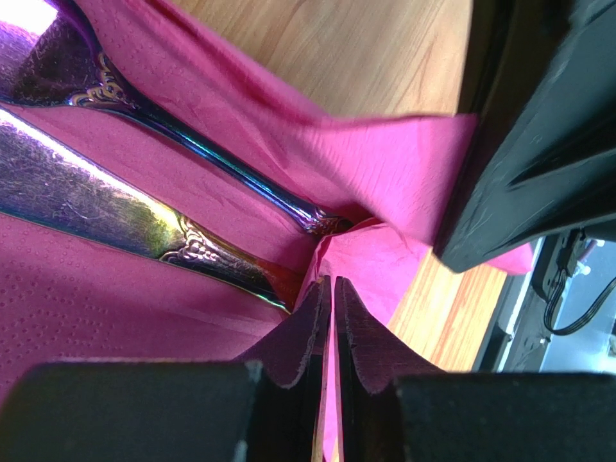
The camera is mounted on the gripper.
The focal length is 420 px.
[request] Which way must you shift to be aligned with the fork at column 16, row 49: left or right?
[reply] Left.
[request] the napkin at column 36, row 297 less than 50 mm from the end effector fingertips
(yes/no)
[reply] No.
